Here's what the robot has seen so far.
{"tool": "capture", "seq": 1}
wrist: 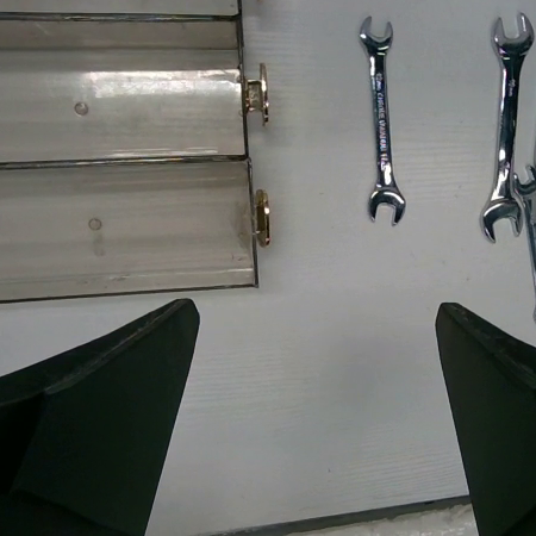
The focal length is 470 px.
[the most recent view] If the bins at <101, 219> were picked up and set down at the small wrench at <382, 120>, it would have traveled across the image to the right.
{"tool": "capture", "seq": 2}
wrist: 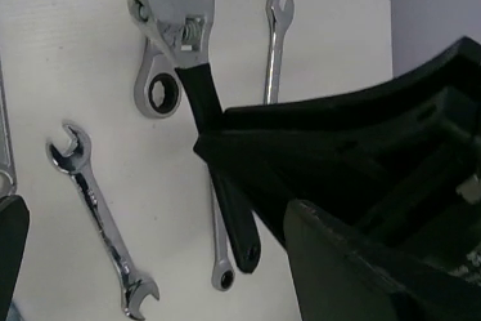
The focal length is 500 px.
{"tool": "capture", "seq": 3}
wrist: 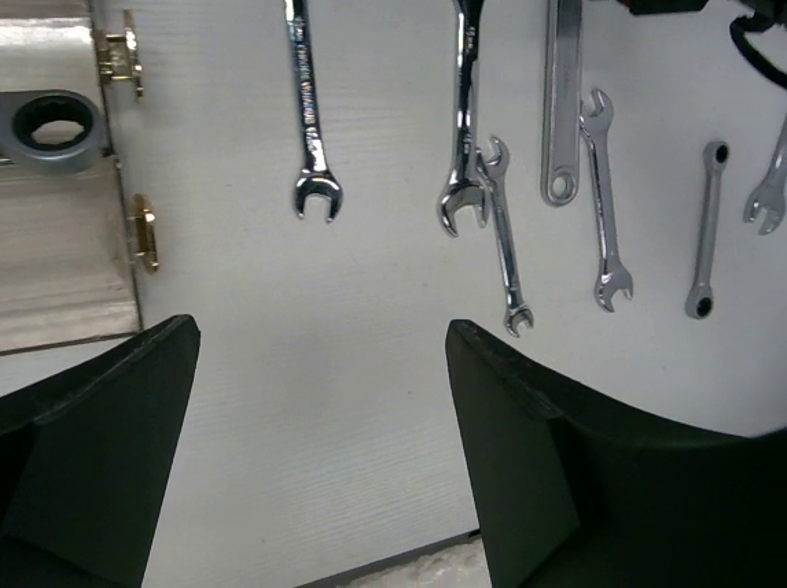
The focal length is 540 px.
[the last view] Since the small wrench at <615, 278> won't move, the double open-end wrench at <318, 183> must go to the right in the image to meet it.
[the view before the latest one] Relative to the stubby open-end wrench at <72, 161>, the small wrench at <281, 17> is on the right in the image.
